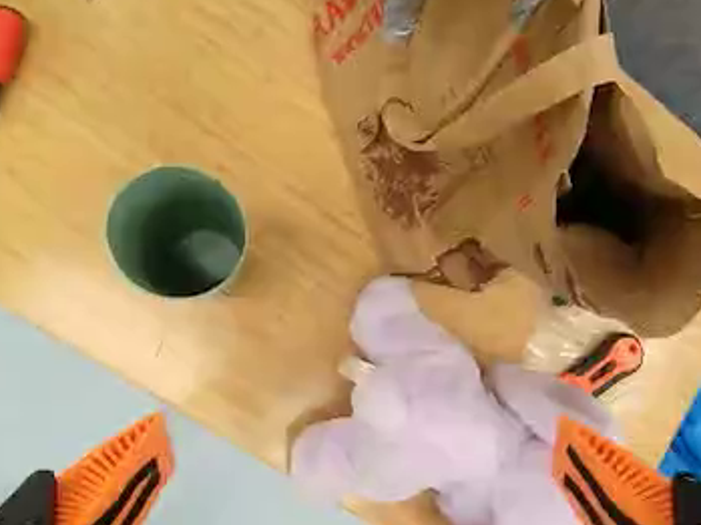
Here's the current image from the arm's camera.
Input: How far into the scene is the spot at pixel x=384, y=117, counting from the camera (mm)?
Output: 397 mm
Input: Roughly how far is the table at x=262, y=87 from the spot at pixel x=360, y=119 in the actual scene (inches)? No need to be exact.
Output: 5 in
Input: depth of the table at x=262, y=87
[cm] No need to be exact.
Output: 52 cm
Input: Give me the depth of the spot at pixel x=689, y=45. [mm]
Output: 572 mm
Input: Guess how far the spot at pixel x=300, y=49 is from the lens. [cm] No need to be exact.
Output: 54 cm
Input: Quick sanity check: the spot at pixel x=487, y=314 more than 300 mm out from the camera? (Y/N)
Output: Y
